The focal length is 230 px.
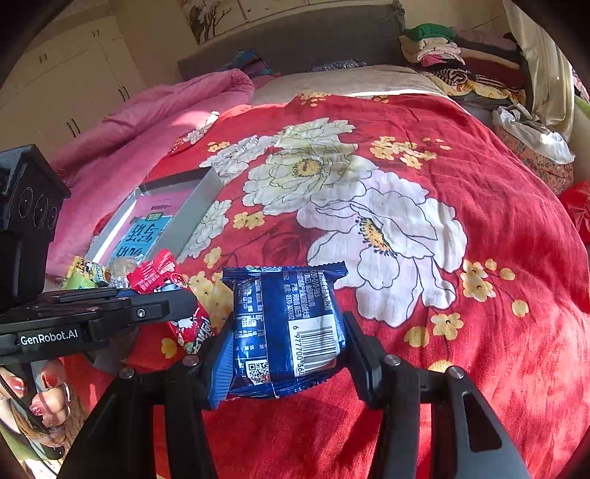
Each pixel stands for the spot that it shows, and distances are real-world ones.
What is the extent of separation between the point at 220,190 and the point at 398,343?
0.954 ft

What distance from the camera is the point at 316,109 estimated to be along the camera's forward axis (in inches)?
16.86

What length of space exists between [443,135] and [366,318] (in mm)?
312

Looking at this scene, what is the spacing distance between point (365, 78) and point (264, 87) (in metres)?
0.67

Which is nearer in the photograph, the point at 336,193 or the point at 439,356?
the point at 439,356

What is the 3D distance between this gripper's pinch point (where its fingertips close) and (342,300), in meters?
0.04

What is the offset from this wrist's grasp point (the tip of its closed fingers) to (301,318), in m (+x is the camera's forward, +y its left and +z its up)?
(-0.029, -0.003, 0.009)

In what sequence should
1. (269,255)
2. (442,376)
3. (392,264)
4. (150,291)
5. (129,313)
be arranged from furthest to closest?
1. (269,255)
2. (392,264)
3. (150,291)
4. (129,313)
5. (442,376)

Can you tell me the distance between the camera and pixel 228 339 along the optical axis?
92 mm

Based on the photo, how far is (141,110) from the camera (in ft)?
1.89

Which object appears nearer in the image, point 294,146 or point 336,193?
point 336,193

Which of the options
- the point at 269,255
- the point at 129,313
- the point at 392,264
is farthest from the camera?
the point at 269,255

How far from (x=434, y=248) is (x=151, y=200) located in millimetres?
443

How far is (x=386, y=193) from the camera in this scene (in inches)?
7.10

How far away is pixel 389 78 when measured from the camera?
0.66 metres

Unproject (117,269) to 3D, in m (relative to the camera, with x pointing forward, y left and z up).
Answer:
(0.199, 0.197, -0.013)

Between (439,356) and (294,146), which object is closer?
(439,356)

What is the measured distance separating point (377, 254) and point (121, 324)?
171mm

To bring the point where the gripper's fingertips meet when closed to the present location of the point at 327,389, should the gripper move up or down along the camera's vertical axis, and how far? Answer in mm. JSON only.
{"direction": "down", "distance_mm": 41}

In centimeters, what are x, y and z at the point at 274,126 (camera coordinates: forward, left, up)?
(42.7, 3.9, 28.3)

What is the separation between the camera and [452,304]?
0.415 ft

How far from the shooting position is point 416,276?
14.6cm

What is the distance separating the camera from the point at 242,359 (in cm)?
9.3

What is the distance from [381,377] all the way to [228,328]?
0.07 m

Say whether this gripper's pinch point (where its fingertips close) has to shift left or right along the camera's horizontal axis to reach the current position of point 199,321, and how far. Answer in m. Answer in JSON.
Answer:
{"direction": "left", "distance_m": 0.064}

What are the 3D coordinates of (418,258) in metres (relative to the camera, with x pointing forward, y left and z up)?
(0.151, -0.094, -0.001)

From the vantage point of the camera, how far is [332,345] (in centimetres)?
9.3
